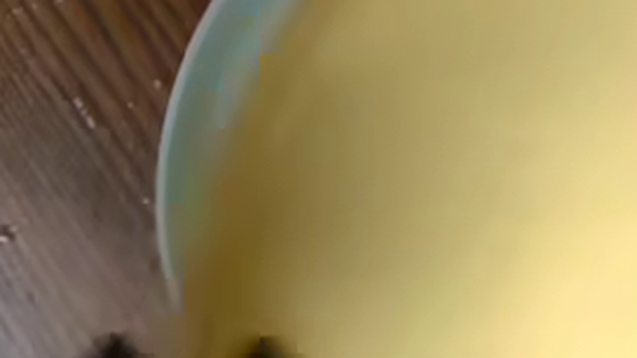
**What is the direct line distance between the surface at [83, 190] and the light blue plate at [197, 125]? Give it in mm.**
40 millimetres

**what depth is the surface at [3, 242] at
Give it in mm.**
Somewhere near 205 millimetres.

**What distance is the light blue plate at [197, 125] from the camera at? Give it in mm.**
191 millimetres from the camera.

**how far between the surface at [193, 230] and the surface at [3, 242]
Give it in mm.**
Looks like 56 millimetres.

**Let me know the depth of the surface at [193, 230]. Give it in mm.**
The depth is 197 millimetres.

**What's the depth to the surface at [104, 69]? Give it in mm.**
About 196 millimetres.

